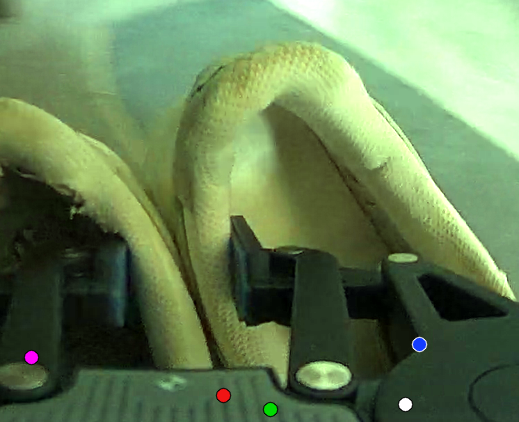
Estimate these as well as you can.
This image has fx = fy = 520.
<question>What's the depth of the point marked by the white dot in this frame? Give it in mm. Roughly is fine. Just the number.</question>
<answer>59</answer>
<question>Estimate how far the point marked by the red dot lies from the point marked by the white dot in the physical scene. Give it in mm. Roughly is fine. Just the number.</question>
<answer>22</answer>
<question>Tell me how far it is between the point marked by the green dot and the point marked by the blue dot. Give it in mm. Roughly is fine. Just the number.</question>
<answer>24</answer>
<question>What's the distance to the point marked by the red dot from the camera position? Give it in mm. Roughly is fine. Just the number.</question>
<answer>61</answer>
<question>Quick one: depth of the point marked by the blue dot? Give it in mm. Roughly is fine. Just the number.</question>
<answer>70</answer>
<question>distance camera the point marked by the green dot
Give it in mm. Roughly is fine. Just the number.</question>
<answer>59</answer>
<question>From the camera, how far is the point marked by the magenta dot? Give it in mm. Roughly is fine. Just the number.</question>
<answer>62</answer>
